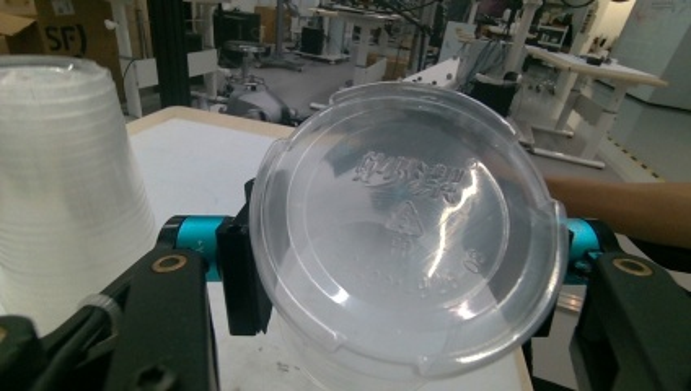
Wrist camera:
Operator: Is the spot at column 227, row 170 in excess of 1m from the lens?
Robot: no
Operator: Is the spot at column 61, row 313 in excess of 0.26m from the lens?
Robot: no
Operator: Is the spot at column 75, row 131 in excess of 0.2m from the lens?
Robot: no
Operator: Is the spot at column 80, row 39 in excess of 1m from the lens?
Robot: yes
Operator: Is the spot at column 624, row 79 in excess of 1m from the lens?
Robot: yes
